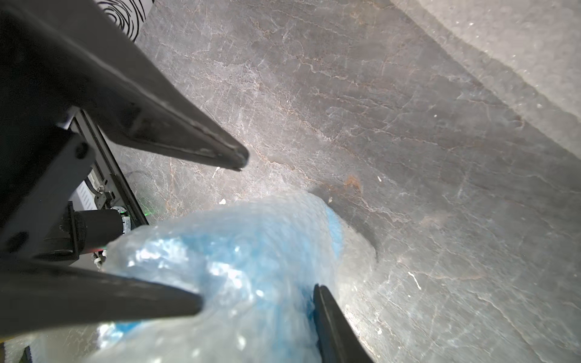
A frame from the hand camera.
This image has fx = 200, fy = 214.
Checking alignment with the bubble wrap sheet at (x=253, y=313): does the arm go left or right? left
